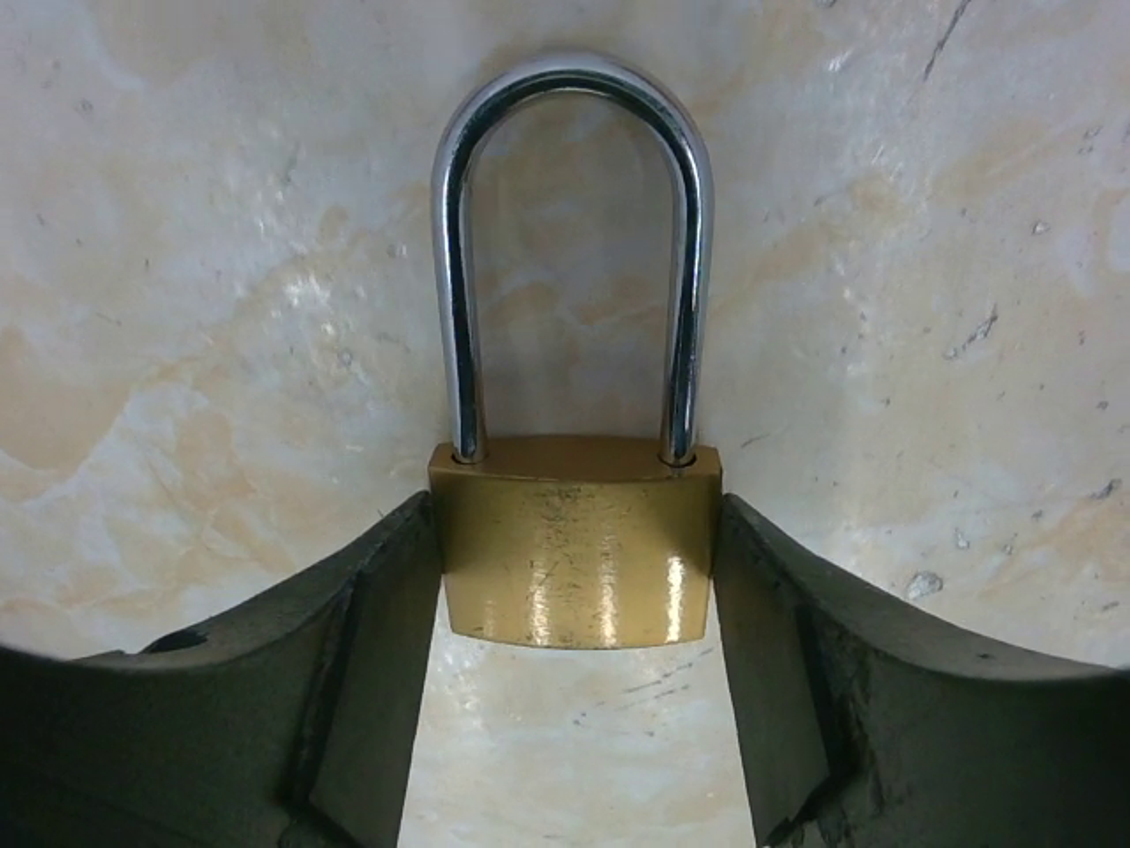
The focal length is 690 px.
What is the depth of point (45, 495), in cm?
15.2
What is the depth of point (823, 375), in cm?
13.5
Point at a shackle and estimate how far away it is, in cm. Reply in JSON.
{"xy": [597, 75], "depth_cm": 10.5}
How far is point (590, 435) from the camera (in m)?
0.14
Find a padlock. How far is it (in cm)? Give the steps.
Pixel: (578, 537)
Edges: (575, 53), (575, 647)
Size in the image = 647 - 53 = 594 px
Actual size ~ 11.2 cm
Depth = focal length * actual size / size in the image = 690 * 11.2 / 594 = 13.0 cm
